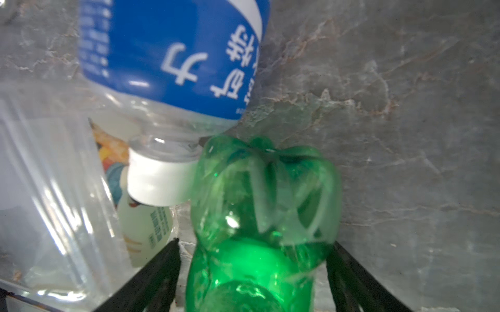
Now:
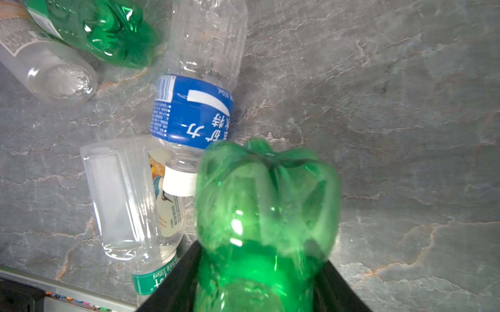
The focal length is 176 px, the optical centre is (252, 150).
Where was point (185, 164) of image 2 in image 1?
[167, 145]
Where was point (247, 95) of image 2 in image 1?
[288, 14]
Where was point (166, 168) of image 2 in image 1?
[131, 152]
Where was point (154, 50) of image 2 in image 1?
out of view
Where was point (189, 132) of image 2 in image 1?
[168, 67]
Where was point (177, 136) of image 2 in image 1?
[138, 78]
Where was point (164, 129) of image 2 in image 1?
[100, 58]
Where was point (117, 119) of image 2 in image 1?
[58, 59]
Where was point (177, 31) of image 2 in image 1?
out of view
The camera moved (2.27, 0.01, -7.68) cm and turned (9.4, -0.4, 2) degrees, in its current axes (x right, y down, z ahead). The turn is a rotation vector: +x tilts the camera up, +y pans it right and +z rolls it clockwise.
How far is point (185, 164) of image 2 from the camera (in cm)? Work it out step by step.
Match in image 1: (167, 145)
Lens distortion: small
Without the rotation = (167, 145) rotated by (-9.4, 0.4, -2) degrees = (168, 177)
Disparity in x = 168 − 185 = -17 px
Pixels from centre = 168 − 252 = -84 px
Depth = (focal length × move right − pixels from centre × move ahead) ÷ disparity = (176 × 2.27 − (-84) × (-7.68)) ÷ (-17) = (399.52 − 645.12) ÷ (-17) = -245.6 ÷ (-17) = 14.4 cm
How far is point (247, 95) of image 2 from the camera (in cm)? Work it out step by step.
Match in image 1: (288, 14)
Lens distortion: small, but non-square pixels can throw off triangulation
Depth by eye ≈ 18.1 cm
